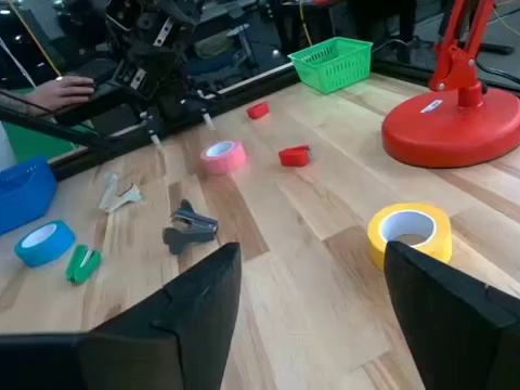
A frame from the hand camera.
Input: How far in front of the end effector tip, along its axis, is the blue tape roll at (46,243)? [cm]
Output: Approx. 27.9 cm
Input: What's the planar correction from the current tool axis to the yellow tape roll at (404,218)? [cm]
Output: Right by 8.5 cm, down by 6.0 cm
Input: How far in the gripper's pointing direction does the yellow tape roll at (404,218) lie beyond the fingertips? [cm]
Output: Approx. 16.1 cm
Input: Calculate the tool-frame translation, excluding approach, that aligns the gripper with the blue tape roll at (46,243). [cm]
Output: Left by 30.2 cm, down by 14.7 cm
